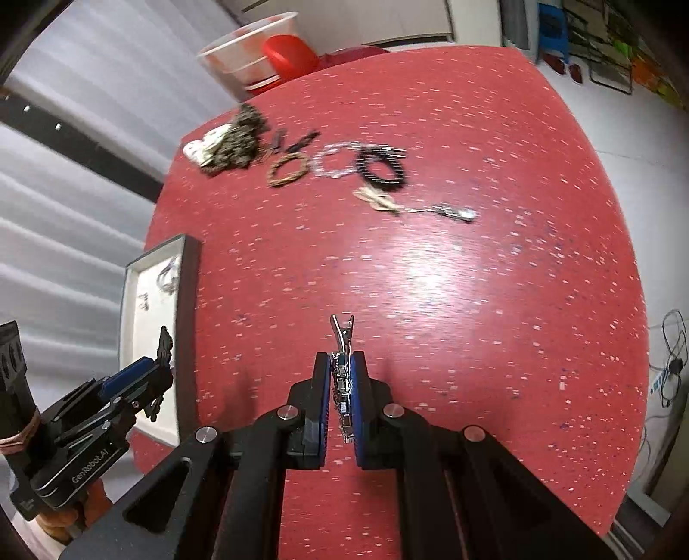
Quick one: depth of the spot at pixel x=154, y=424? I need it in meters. Its depth is about 0.313m.
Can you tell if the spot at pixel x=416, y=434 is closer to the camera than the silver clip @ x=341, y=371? yes
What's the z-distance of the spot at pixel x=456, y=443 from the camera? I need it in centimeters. The depth is 6.0cm.
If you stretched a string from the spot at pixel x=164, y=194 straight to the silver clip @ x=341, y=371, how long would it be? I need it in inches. About 21.6in apart.
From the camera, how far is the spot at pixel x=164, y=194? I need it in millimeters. Its depth is about 446mm.
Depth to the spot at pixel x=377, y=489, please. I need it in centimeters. Estimated at 19.1cm.
